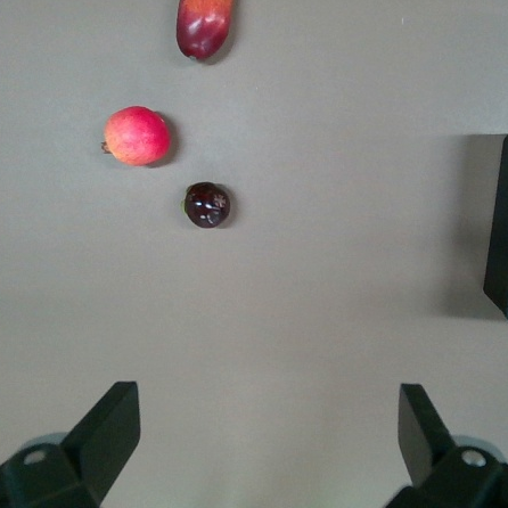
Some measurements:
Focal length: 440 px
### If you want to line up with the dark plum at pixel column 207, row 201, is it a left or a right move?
Left.

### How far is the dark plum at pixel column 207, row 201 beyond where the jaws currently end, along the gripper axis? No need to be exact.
41 cm.

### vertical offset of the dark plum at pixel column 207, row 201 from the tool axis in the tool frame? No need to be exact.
8 cm up.

